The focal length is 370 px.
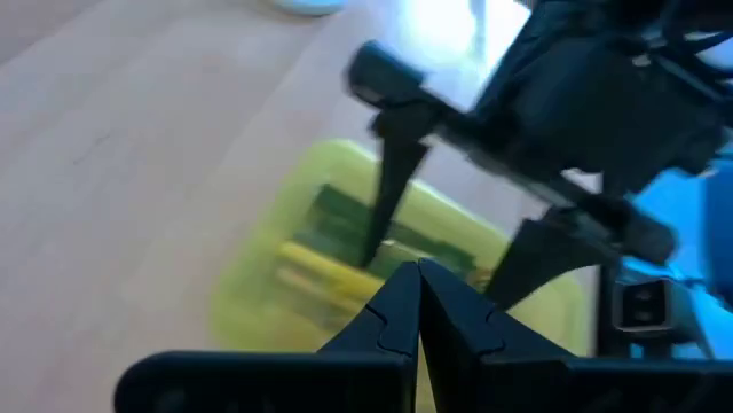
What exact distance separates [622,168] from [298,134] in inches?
8.41

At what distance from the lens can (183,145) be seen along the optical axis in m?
0.248

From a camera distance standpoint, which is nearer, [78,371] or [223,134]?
[78,371]

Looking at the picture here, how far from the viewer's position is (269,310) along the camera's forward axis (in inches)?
8.75

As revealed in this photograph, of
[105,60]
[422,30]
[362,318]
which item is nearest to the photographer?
[362,318]

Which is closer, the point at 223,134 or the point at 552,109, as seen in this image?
the point at 552,109

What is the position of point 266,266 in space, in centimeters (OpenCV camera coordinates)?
(-6.5, 3.5, 23.3)

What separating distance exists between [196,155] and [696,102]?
260 mm

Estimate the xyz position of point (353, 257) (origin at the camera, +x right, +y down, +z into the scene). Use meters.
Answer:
(-0.011, 0.032, 0.256)

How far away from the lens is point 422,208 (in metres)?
0.295

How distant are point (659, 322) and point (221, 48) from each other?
0.398 meters

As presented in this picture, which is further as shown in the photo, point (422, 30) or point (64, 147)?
point (422, 30)

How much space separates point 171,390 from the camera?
0.036 metres

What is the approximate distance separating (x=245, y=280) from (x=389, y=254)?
0.100 metres

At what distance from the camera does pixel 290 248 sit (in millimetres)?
244

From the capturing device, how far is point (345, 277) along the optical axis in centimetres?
24.8

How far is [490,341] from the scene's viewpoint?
0.060 metres

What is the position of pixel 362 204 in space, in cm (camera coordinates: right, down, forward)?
(-0.5, -0.5, 27.6)

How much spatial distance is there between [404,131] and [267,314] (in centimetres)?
13.3

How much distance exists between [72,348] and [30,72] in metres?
0.178

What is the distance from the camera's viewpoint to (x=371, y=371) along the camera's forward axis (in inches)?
1.35

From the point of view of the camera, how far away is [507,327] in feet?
0.213

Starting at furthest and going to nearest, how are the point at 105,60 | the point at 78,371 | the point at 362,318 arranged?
the point at 105,60, the point at 78,371, the point at 362,318
